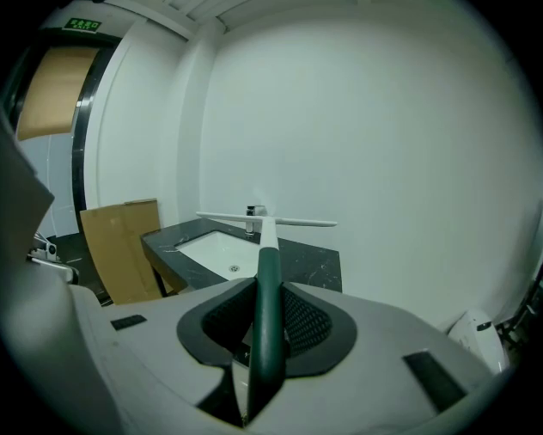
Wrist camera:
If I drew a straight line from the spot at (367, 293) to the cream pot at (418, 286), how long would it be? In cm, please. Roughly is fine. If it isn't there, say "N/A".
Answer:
N/A
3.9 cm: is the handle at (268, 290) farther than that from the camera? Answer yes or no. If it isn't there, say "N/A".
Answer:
Yes.
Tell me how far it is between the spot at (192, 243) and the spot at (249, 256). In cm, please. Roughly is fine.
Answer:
31
